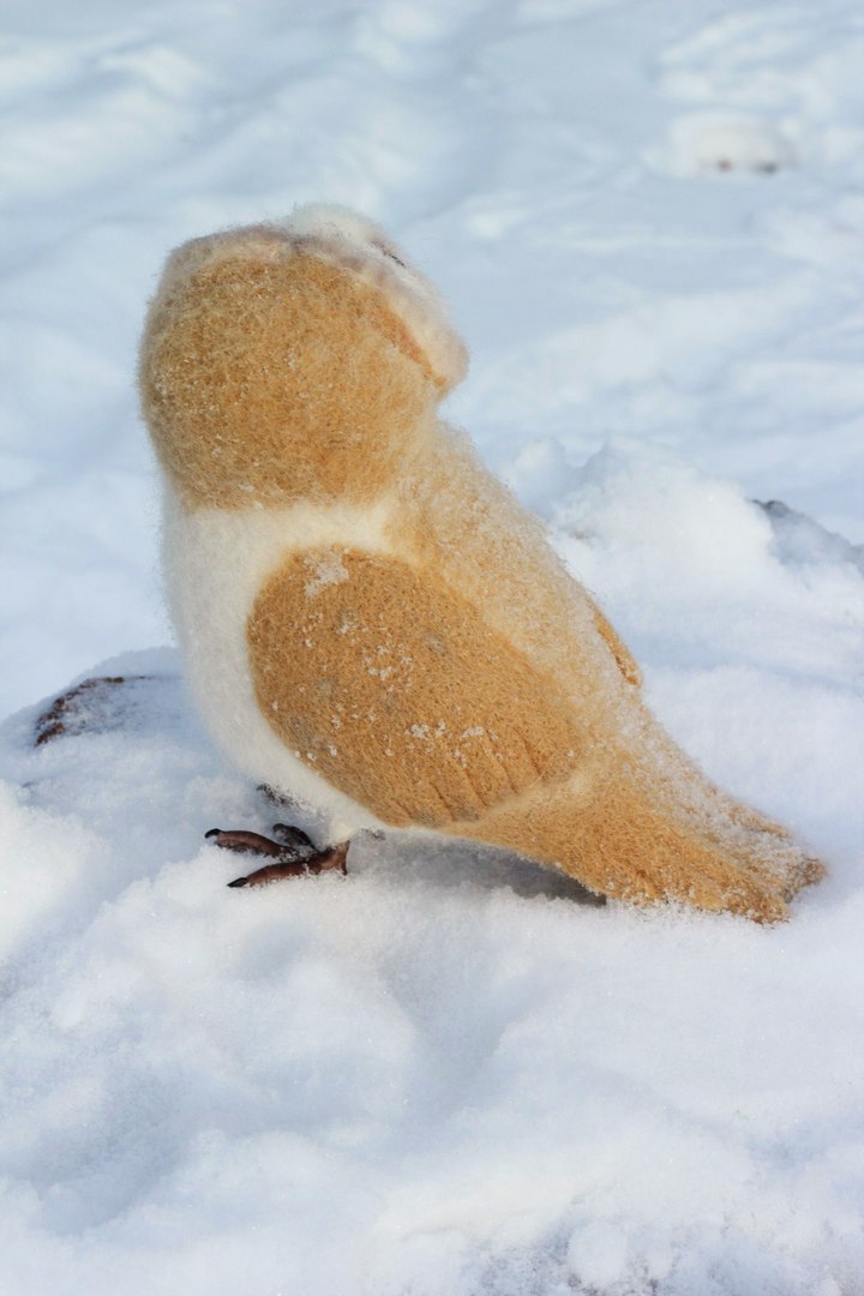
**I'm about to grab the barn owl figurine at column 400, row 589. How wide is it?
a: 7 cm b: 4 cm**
a

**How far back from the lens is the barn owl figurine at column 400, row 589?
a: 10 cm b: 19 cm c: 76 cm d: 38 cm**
d

